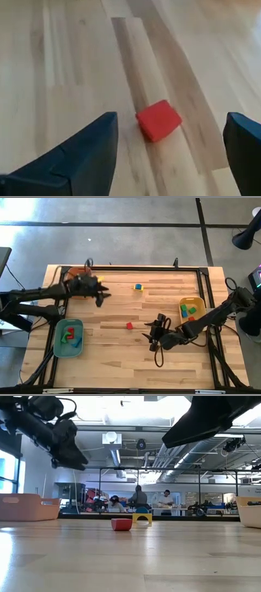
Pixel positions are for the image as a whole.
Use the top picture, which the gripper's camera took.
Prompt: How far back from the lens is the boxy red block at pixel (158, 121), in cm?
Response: approximately 25.8 cm

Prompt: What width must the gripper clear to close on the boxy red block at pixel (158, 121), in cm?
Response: approximately 3.9 cm

